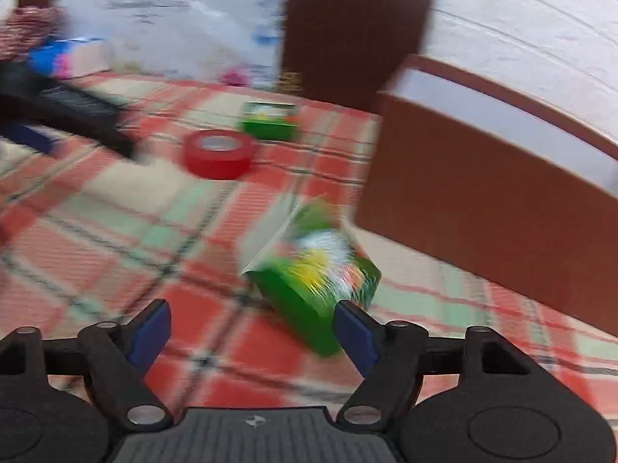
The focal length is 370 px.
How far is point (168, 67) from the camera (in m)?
0.565
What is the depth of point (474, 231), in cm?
21.5
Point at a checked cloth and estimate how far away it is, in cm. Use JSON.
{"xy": [92, 238], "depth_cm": 22.5}
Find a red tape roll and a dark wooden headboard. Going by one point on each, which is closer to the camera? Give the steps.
Red tape roll: pixel (219, 154), depth ≈ 30.6 cm
Dark wooden headboard: pixel (356, 29), depth ≈ 44.7 cm
Compare the depths: 30.6 < 44.7
Answer: red tape roll
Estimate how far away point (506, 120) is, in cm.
30.6
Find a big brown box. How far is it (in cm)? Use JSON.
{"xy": [495, 188], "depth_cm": 19.2}
